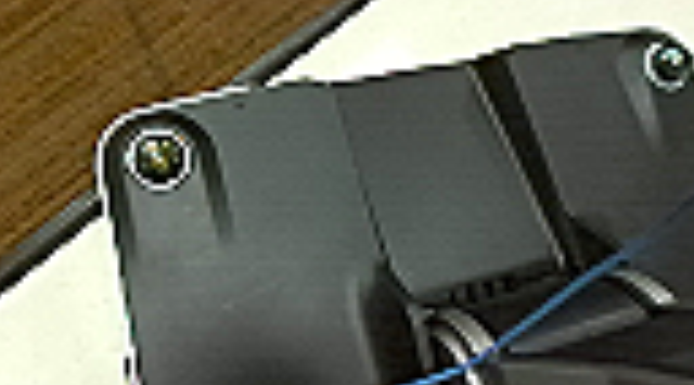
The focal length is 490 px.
The camera sees the spot at pixel x=626, y=317 at a depth of 14.0 in.
Of the spot at pixel x=506, y=219 and the spot at pixel x=40, y=73, the one nearer the lens is the spot at pixel x=506, y=219.
Taking the spot at pixel x=344, y=322 as the reference, the spot at pixel x=111, y=46 is farther away by 11.4 in.
When the spot at pixel x=94, y=24 and the spot at pixel x=409, y=192 are compared by distance to the camera, the closer is the spot at pixel x=409, y=192.
